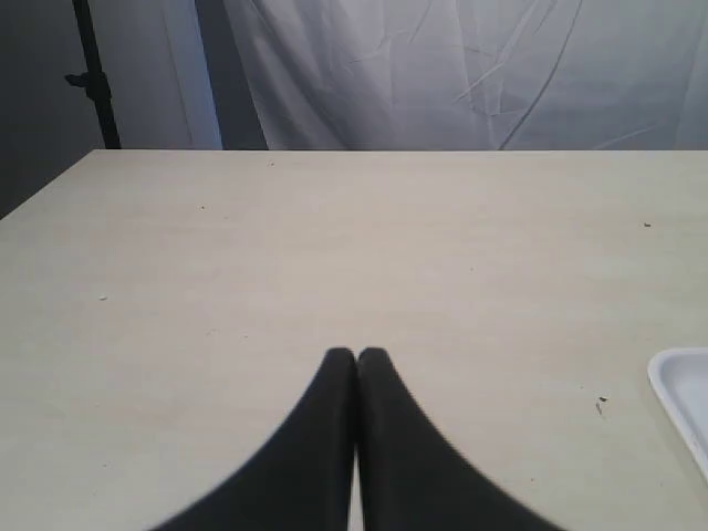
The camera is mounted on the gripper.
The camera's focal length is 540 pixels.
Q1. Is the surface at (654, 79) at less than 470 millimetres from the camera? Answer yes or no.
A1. no

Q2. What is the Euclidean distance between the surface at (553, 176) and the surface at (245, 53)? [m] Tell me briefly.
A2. Measured point to point, the surface at (553, 176) and the surface at (245, 53) are 0.477 metres apart.

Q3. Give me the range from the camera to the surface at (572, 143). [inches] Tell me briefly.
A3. The range from the camera to the surface at (572, 143) is 30.2 inches.

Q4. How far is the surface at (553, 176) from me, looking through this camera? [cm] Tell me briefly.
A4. Looking through the camera, the surface at (553, 176) is about 59.3 centimetres away.

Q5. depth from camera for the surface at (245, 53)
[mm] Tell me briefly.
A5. The distance from the camera to the surface at (245, 53) is 804 millimetres.

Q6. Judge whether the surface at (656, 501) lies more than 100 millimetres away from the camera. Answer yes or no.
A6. yes

